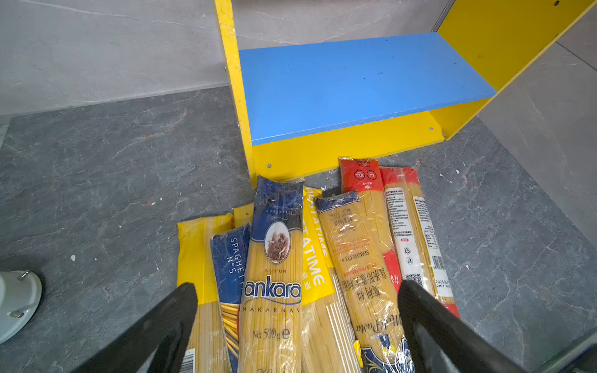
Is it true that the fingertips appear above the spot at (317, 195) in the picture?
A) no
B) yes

A

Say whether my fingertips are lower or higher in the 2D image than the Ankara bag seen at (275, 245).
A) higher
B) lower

B

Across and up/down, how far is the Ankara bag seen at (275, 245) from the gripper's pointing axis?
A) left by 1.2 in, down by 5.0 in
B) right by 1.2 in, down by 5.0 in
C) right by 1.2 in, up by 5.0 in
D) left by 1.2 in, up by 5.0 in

A

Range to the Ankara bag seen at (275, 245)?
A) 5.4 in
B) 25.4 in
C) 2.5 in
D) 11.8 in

D

